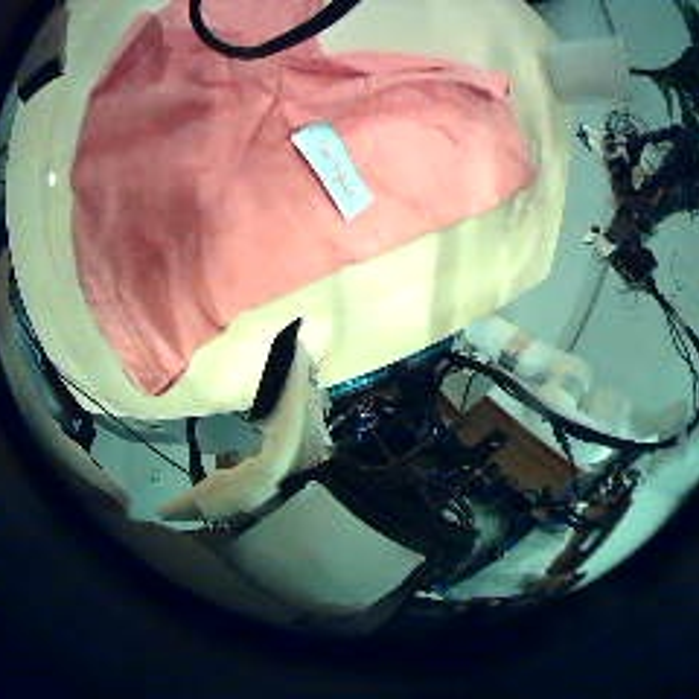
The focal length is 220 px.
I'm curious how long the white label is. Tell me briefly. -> close to 9.2 cm
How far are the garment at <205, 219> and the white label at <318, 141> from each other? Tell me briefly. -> ~11.4 cm
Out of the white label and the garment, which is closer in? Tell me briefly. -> The garment is closer to the camera.
